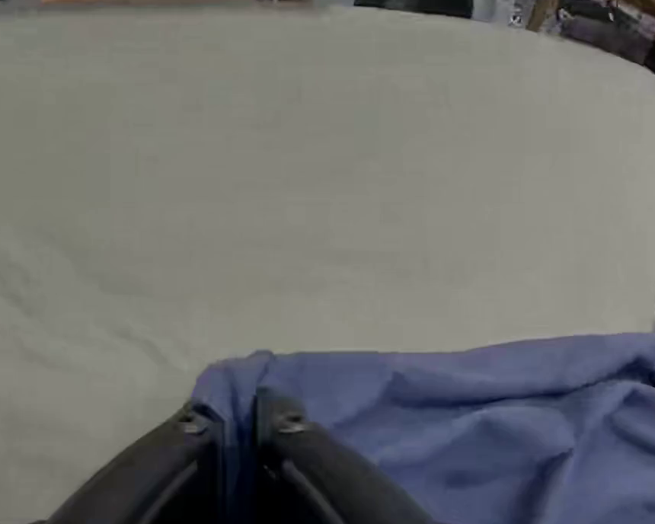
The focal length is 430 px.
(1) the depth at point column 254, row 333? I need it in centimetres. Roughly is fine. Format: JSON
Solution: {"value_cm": 22}
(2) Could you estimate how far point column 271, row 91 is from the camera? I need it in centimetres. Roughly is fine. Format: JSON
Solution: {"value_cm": 39}
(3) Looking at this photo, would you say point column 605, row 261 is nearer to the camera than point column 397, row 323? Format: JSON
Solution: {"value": false}
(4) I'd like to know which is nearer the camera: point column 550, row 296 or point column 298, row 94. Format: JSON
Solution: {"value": "point column 550, row 296"}
